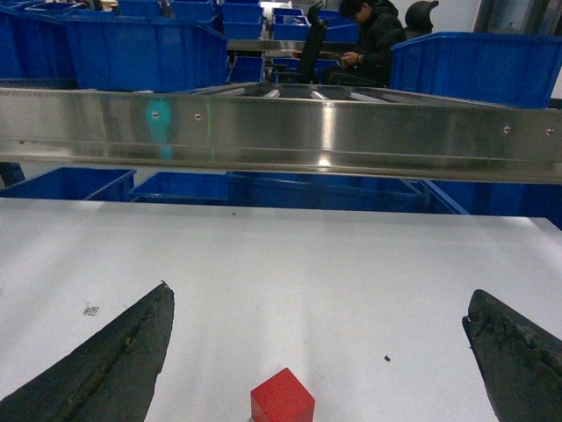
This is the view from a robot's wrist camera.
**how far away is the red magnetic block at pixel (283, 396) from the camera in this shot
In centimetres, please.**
Approximately 25.0 cm.

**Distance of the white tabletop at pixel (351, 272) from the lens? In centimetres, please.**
Approximately 44.1 cm.

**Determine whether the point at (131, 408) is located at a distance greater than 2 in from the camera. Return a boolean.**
True

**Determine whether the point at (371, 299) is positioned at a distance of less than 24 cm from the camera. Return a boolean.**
False

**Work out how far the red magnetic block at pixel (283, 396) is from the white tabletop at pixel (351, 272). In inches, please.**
It comes to 8.5 in.

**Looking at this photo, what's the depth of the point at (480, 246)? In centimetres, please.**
50.2 cm, roughly.

